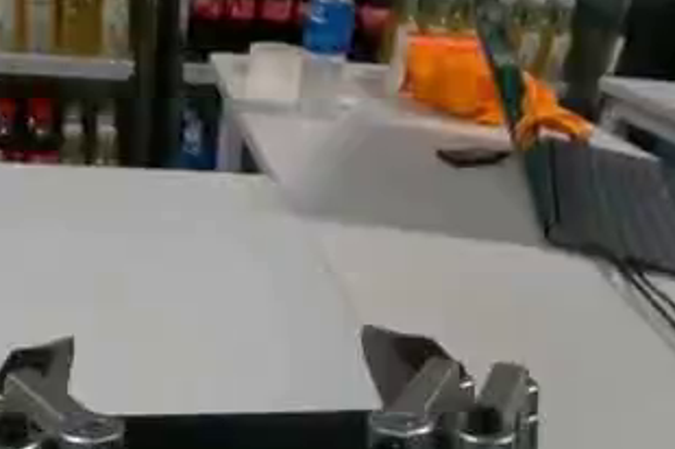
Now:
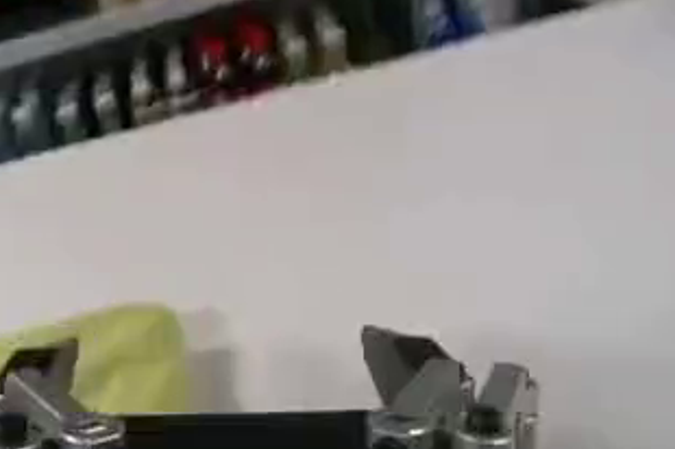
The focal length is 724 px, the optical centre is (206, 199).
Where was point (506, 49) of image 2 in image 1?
[150, 182]
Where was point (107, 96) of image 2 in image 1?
out of view
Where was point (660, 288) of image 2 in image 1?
[105, 342]
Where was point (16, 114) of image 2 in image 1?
out of view
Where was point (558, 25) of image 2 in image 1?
[192, 177]
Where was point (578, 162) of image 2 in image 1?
[125, 265]
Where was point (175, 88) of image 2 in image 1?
out of view
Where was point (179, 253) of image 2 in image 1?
out of view
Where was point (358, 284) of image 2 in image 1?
out of view
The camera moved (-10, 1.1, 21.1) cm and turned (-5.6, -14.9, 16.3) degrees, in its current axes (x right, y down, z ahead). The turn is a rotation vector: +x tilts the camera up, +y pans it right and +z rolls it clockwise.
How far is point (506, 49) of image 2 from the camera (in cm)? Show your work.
Same point in image 1: (150, 182)
Lens distortion: small
Corrected for the turn = (150, 182) rotated by (5.6, 14.9, -16.3) degrees = (325, 100)
Shift in x = 325 - 506 = -181 px
Pixels from centre = 325 - 206 = 119 px
Depth = (focal length · move right - pixels from centre · move ahead) / shift = (724 · (-10) - 119 · 21.1) / (-181) = (-7240 - 2510.9) / (-181) = -9750.9 / (-181) = 53.9 cm
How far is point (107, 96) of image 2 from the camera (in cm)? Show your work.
Same point in image 1: out of view, so can't triangulate
Depth ≈ 135.2 cm
